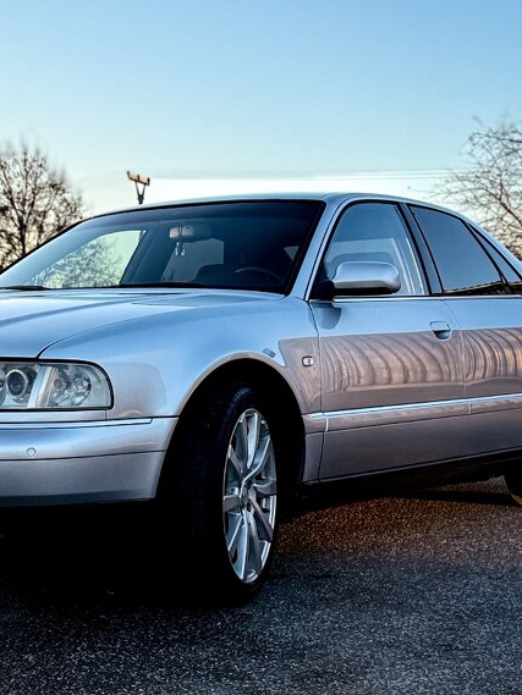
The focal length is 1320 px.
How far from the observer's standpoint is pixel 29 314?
453 cm

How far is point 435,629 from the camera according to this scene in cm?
441

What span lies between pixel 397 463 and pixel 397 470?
0.03 m

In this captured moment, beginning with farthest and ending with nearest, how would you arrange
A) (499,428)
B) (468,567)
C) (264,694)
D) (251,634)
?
(499,428) > (468,567) > (251,634) > (264,694)

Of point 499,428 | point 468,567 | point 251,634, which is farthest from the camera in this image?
point 499,428

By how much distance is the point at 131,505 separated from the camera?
418cm

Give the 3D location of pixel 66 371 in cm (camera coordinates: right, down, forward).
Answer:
(-61, 8, 414)

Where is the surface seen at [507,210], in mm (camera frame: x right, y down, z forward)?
(3987, -2225, 21679)

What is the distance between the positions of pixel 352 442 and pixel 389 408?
1.00 feet

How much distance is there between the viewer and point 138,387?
423cm

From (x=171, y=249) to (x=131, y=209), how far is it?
1.94 ft

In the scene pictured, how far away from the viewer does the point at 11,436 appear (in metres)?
3.99

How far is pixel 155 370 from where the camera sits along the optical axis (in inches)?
169

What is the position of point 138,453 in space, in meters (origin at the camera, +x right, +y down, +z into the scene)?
(-0.39, 0.34, 4.18)

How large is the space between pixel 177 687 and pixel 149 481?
0.75 meters

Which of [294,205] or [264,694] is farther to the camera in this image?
[294,205]

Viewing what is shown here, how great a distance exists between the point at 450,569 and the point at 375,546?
0.58 metres

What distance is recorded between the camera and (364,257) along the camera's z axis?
19.1 ft

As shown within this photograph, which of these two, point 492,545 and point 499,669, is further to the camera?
point 492,545

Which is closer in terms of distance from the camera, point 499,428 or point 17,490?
point 17,490

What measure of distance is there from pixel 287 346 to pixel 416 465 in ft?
3.79

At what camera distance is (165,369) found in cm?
433

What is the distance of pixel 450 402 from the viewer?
603 centimetres
